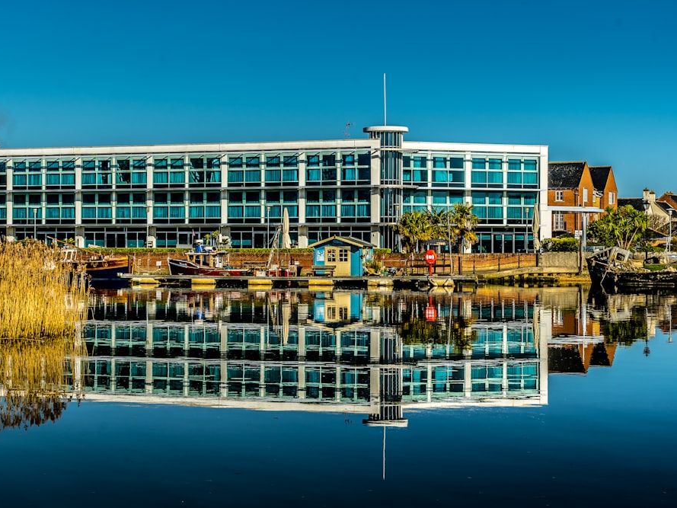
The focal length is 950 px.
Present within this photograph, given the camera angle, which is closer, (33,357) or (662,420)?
(662,420)

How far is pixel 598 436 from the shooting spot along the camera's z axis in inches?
591

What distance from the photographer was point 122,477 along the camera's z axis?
12.3 meters

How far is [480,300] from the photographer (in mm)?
52292

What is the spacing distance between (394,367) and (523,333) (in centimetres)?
1026

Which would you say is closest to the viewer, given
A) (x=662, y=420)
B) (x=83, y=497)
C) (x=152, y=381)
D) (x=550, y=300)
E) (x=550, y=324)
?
(x=83, y=497)

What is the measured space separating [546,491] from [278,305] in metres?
35.4

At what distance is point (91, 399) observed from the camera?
17.9m

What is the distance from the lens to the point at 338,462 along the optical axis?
1324 cm

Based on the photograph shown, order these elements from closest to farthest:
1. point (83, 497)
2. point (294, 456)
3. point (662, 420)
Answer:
point (83, 497) → point (294, 456) → point (662, 420)

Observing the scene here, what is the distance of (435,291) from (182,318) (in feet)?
93.6

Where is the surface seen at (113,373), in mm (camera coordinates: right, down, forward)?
(-5059, 2693, 21279)

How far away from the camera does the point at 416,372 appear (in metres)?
21.8

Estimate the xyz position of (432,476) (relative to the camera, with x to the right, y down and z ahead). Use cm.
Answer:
(123, 292, 1249)

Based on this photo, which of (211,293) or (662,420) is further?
(211,293)

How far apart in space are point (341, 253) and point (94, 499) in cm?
6507

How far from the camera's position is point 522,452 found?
45.4 feet

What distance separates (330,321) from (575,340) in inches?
401

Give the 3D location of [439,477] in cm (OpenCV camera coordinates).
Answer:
(131, 293, 1242)

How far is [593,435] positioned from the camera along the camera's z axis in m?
15.1

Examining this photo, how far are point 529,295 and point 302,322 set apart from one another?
25391mm

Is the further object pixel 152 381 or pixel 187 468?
pixel 152 381

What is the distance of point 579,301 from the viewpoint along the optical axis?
2067 inches
